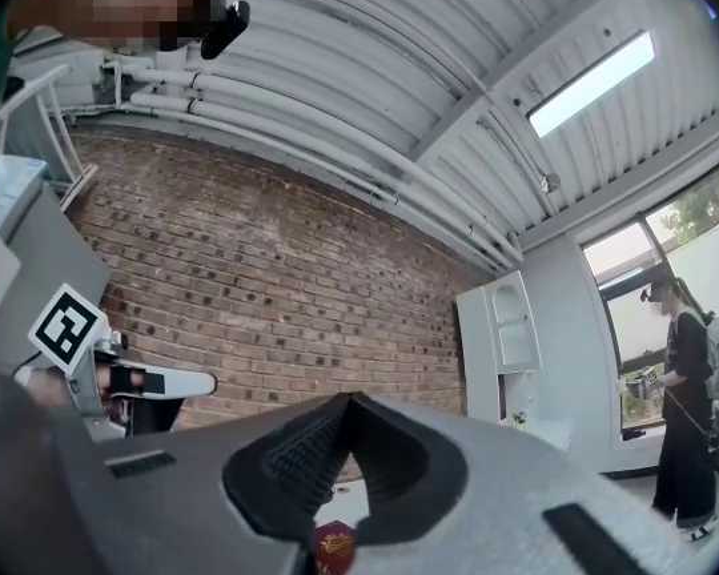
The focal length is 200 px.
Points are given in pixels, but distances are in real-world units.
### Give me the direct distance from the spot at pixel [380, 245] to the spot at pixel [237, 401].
about 124.5 cm

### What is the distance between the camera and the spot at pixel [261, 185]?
about 108.6 cm

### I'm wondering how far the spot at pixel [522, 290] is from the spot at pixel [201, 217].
about 191.6 cm

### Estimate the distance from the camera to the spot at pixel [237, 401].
about 65.3 cm

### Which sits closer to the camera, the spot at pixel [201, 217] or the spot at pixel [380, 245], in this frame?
the spot at pixel [201, 217]

